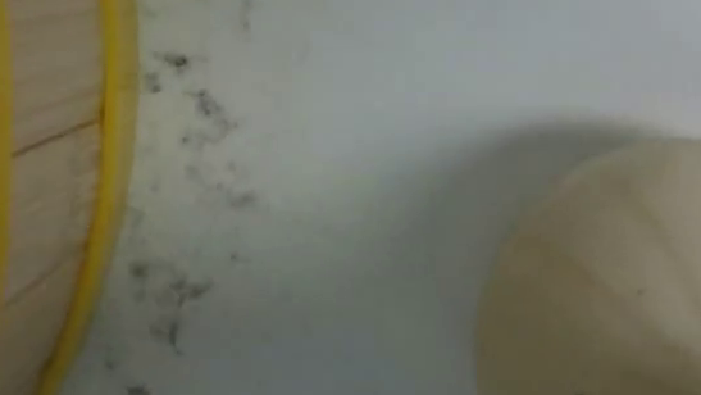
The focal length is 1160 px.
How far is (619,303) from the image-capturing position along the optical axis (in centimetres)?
13.6

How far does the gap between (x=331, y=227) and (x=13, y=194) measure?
0.192 ft

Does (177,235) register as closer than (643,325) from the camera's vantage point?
No

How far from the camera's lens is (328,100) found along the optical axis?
16.9 centimetres

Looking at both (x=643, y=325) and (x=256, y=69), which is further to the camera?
(x=256, y=69)

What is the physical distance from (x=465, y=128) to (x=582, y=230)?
3.2 cm

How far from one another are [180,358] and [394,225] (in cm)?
3.9

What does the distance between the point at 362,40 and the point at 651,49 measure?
0.040 metres

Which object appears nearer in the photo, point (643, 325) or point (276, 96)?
point (643, 325)

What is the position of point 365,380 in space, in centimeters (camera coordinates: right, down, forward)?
(0.2, 2.8, 17.6)

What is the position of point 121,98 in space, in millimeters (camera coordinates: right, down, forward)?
(-32, -14, 160)

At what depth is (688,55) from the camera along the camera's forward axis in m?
0.164

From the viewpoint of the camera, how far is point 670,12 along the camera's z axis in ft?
0.535

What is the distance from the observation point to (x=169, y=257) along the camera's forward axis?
174 mm

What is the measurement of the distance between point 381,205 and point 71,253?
4.6cm

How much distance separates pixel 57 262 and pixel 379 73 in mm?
53

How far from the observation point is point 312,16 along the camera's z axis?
0.166 m

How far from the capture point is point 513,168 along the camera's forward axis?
0.168 m

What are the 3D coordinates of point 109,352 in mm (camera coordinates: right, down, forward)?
(-37, 24, 178)

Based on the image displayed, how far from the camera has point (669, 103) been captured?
0.542 feet

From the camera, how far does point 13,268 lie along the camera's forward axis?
128 millimetres
